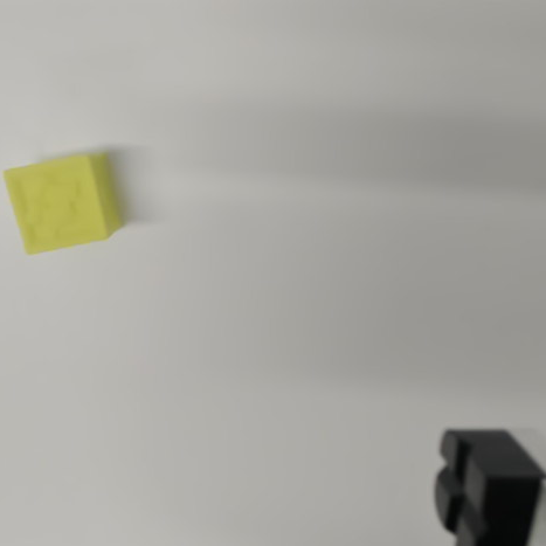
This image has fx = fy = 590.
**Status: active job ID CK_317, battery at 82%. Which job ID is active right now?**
CK_317

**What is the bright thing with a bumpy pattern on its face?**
A yellow cube

**To pick up the yellow cube at <60, 202>, how wide is it across in centimetres?**
7.3

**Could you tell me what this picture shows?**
A yellow cube with a raised pattern sits on a plain pale grey surface streaked with soft shadows, and a black blocky part, possibly of the gripper, pokes in at the bottom right corner.

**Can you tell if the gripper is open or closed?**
No, too little of it shows

